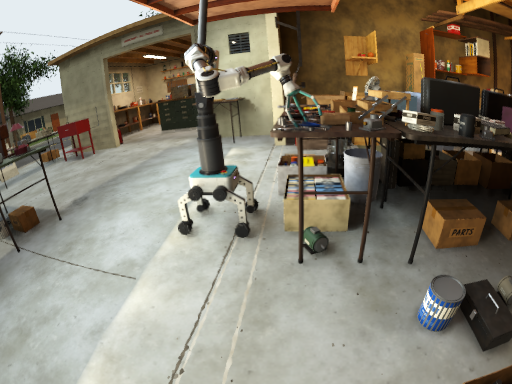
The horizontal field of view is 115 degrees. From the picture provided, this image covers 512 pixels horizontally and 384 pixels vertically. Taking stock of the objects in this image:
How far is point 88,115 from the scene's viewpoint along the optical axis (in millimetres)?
5287

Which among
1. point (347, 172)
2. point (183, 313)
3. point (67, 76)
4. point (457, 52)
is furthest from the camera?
point (67, 76)

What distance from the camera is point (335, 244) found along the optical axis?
1484mm

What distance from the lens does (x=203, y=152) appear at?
1.584 metres

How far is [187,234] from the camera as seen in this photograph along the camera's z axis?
67.29 inches

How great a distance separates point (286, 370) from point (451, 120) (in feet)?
5.071

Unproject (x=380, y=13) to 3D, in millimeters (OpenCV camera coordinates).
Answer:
(2216, -3178, 3395)

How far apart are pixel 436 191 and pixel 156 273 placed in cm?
241.1

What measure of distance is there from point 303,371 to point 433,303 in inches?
22.55

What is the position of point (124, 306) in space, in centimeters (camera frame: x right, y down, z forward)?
(-67.2, 58.5, 109.8)

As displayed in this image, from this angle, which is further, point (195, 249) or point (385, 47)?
point (385, 47)

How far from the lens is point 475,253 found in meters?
1.152

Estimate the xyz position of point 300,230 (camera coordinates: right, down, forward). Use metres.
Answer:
(0.225, 0.195, 1.271)

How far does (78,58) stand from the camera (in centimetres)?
470.4

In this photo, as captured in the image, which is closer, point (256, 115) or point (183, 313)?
point (183, 313)

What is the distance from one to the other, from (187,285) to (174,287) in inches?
2.82

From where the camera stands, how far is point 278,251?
58.26 inches

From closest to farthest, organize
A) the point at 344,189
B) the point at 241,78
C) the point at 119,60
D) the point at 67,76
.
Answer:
1. the point at 241,78
2. the point at 344,189
3. the point at 67,76
4. the point at 119,60

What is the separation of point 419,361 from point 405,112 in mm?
1070

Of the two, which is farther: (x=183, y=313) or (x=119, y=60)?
(x=119, y=60)

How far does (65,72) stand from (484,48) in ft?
30.391

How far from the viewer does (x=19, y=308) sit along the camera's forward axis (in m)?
0.962

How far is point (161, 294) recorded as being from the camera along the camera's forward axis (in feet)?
3.901
